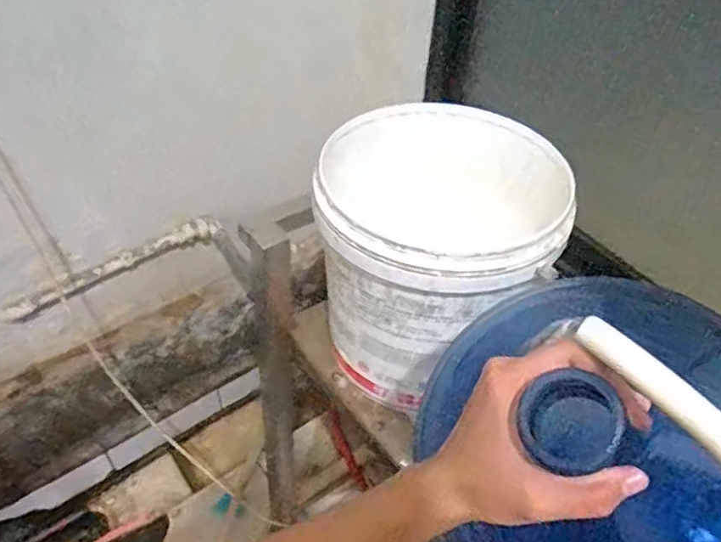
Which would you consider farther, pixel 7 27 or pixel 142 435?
pixel 142 435

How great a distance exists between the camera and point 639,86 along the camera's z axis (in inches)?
36.66

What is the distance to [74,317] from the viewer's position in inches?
47.01

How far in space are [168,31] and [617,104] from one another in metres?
0.76

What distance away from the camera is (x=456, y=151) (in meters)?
0.80

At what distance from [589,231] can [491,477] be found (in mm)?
753

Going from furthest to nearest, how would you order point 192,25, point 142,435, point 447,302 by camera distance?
point 142,435, point 192,25, point 447,302

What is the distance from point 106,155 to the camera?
1092 mm

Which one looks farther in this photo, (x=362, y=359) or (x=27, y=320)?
(x=27, y=320)

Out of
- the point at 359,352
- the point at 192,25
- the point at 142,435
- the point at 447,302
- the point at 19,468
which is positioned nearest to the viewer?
the point at 447,302

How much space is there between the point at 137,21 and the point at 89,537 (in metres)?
1.21

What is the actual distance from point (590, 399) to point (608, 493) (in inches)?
1.82

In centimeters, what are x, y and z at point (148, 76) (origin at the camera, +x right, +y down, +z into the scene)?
(-37.5, -34.2, 109.4)

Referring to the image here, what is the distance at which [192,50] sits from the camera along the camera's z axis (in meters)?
1.13

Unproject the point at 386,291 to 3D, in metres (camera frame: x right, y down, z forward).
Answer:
(0.029, 0.024, 0.706)

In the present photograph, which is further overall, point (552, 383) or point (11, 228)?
point (11, 228)

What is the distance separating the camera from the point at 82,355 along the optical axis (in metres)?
1.24

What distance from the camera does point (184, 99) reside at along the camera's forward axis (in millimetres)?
1162

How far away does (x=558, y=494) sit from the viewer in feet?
1.06

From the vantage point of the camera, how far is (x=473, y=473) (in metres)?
0.35

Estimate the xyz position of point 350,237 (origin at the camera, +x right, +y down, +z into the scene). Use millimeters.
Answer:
(-11, -36, 677)

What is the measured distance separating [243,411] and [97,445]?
408 millimetres

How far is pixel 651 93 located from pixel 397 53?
58.3 centimetres
